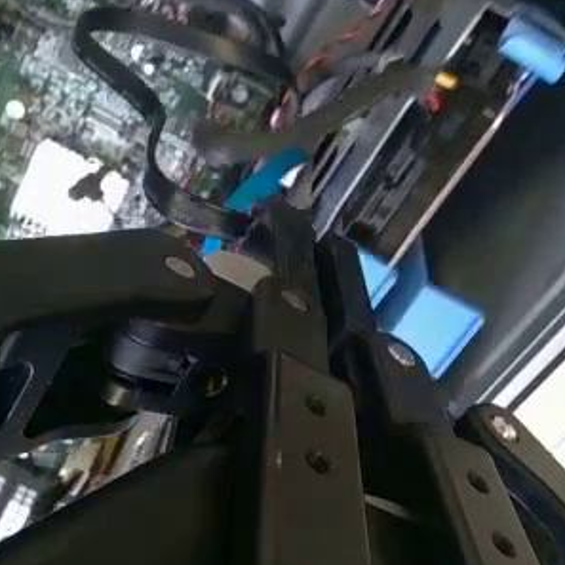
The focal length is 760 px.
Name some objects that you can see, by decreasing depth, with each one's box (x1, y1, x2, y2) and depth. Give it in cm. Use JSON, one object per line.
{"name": "blue plastic latch", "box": [390, 285, 483, 377], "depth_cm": 22.3}
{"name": "blue plastic latch", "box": [358, 249, 398, 308], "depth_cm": 21.6}

